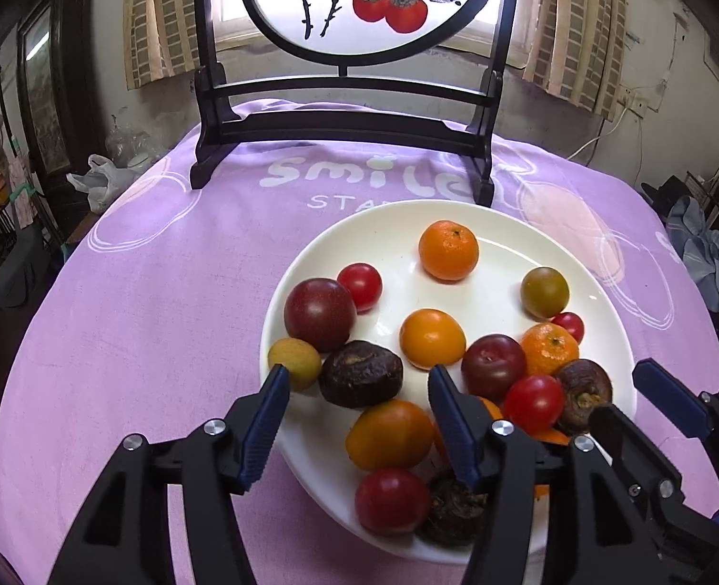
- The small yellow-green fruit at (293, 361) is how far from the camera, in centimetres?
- 13.2 centimetres
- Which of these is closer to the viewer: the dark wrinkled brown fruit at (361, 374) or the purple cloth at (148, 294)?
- the dark wrinkled brown fruit
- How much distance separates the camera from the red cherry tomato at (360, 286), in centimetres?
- 17.9 centimetres
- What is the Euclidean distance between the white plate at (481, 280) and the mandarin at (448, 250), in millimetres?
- 46 millimetres
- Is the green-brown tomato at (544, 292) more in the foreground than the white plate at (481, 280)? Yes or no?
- yes
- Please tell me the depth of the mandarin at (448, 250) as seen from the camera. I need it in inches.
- 7.7 inches
